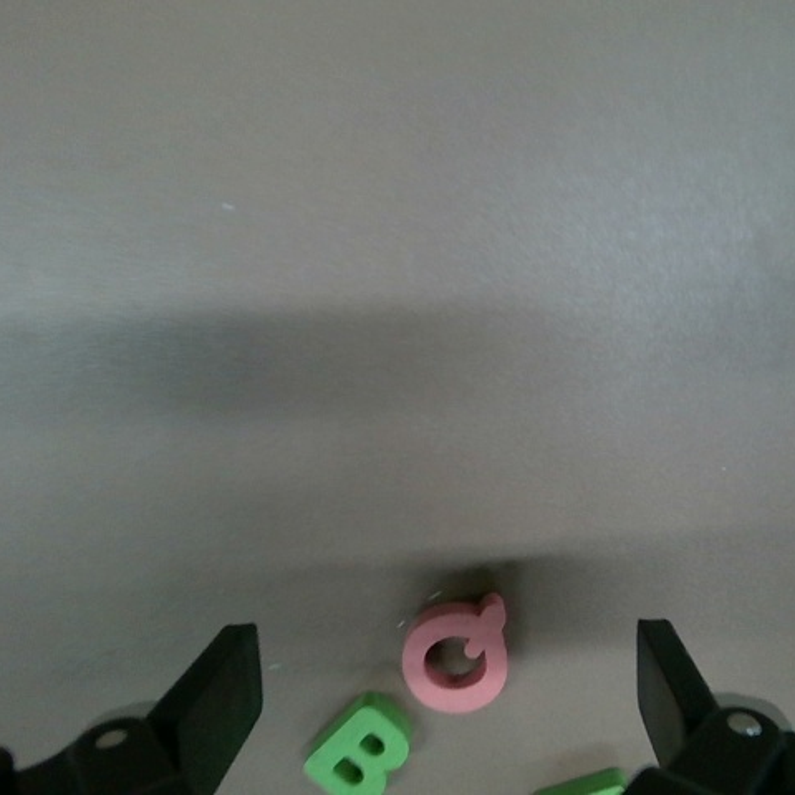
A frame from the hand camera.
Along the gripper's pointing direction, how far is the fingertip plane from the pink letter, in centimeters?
2.7 cm.
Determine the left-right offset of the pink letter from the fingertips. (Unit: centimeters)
Left 0.4 cm.
